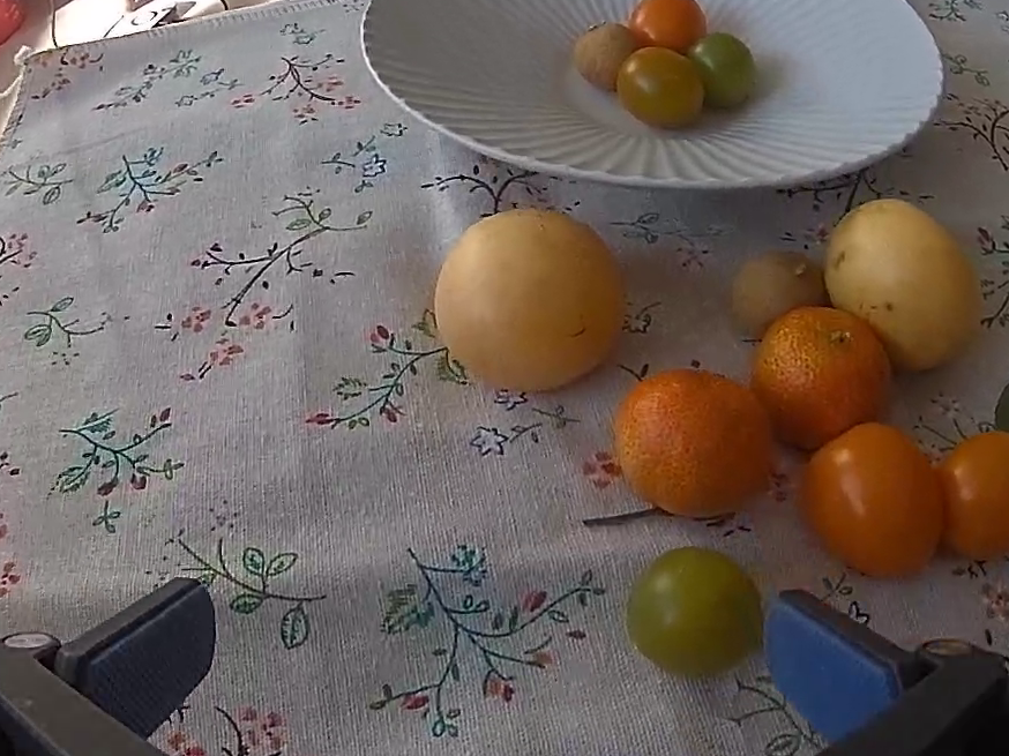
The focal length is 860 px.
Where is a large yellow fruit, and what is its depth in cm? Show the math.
Location: (529, 301)
Edge pixels: (434, 300), (626, 300)
Size in pixels = 626 - 434 = 192 px
Physical size ≈ 4.9 cm
Depth = focal length · physical size / size in pixels = 860 · 4.9 / 192 = 21.9 cm
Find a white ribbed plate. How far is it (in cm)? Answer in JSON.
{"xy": [470, 66], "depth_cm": 29.5}
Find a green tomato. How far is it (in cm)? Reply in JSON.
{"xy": [694, 611], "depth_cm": 16.7}
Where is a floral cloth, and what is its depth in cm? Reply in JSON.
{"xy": [240, 321], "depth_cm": 25.0}
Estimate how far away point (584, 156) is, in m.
0.246
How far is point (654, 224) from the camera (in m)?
0.270
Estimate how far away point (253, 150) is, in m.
0.301
